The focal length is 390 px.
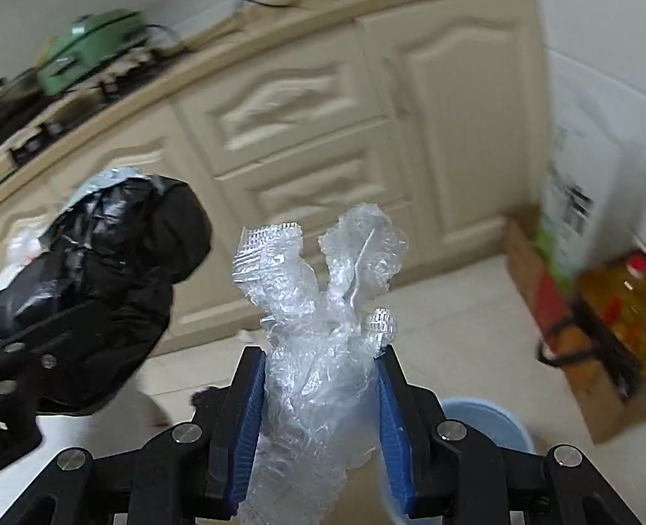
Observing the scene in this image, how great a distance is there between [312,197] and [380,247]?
0.753 metres

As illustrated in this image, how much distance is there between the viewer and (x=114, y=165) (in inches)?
30.39

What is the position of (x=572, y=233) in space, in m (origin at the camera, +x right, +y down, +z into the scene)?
(0.471, -0.053, 0.633)

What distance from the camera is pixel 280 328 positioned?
0.134 meters

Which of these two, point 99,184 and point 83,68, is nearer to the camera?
point 99,184

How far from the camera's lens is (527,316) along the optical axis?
0.914 metres

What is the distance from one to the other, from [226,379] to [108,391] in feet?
3.267

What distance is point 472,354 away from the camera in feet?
2.943

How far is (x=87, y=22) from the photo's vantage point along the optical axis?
67.2 centimetres

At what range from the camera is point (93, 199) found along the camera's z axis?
16.2 centimetres

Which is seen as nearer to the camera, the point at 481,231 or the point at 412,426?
the point at 412,426

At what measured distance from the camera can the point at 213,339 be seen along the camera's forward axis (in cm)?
118.0

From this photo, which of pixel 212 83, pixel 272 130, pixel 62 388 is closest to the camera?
pixel 62 388

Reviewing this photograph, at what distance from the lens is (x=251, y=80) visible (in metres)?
0.693

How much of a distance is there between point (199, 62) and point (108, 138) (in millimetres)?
265

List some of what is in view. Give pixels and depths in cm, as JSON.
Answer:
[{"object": "white-and-green paper bag", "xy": [578, 213], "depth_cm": 60.1}]

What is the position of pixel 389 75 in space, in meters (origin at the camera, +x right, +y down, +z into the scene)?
(0.134, -0.368, 0.709)

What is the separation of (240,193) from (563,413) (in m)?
0.877
